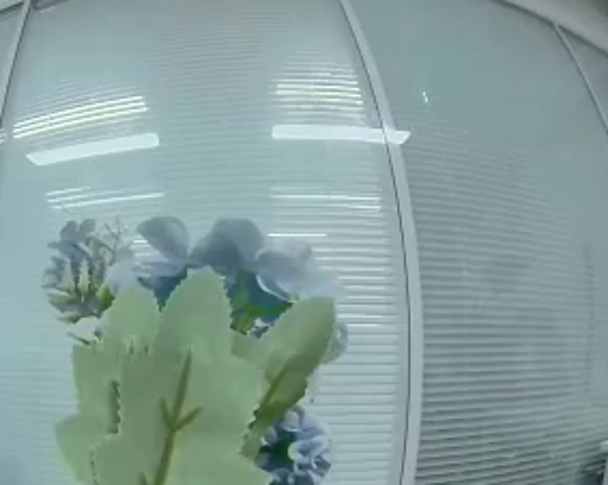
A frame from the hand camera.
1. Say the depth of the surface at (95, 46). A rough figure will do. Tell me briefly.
The distance between the lens and the surface at (95, 46) is 83 cm.
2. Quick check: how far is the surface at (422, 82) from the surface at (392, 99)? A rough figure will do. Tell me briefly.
The distance separating the surface at (422, 82) and the surface at (392, 99) is roughly 14 cm.
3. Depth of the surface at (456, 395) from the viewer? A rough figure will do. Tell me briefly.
Looking through the camera, the surface at (456, 395) is about 74 cm away.
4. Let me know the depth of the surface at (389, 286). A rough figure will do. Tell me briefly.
Seen from the camera, the surface at (389, 286) lies at a depth of 78 cm.
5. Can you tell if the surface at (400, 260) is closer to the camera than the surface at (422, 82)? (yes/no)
Yes.
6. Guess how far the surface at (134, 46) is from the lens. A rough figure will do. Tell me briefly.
From where the picture was taken, the surface at (134, 46) is about 85 cm away.
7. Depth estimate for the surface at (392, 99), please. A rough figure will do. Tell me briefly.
The surface at (392, 99) has a depth from the camera of 94 cm.
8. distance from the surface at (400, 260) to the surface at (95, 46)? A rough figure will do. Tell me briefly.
From the surface at (400, 260) to the surface at (95, 46) it is 104 cm.
